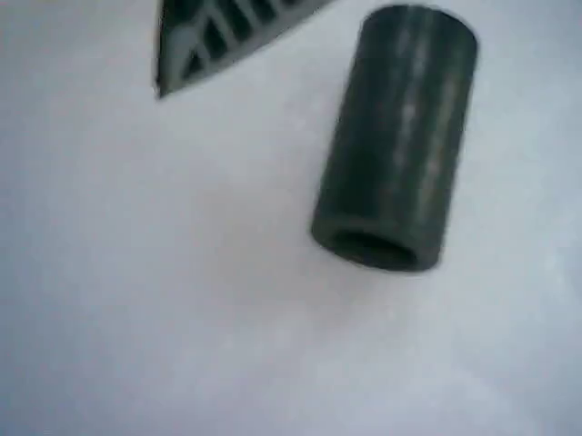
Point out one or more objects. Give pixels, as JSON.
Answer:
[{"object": "sleeve", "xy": [396, 136]}]

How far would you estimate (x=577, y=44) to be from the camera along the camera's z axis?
144mm
